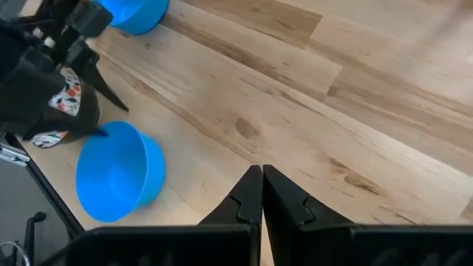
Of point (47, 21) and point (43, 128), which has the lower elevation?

Point (47, 21) is lower.

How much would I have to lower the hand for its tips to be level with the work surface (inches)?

I'd estimate 5.9 inches.

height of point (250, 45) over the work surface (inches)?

It's 0.0 inches up.

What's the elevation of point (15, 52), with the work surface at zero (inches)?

Its height is 6.9 inches.

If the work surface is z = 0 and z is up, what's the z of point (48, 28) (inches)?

Its height is 0.8 inches.

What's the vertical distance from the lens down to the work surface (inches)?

It's 10.1 inches up.

